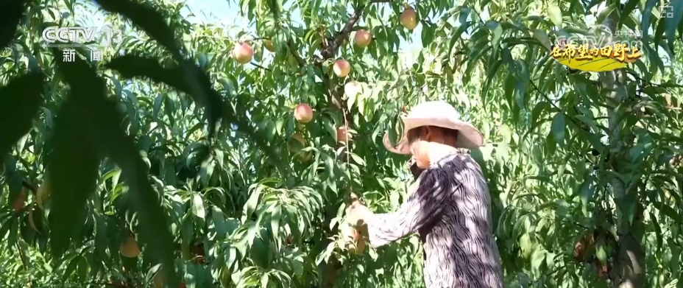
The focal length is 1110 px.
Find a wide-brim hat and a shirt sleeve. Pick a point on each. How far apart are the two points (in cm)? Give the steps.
Wide-brim hat: at (438, 120), depth ≈ 419.2 cm
Shirt sleeve: at (410, 211), depth ≈ 405.9 cm
Gap across the image ≈ 35.4 cm
Depth gap = 419.2 - 405.9 = 13.3 cm
Distance = √(gap across the image² + depth gap²) = √(35.4² + 13.3²) = 37.8 cm
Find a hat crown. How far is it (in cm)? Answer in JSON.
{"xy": [434, 110], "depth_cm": 421.4}
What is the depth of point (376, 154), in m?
5.15
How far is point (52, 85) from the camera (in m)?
1.78
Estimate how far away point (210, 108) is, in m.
1.77
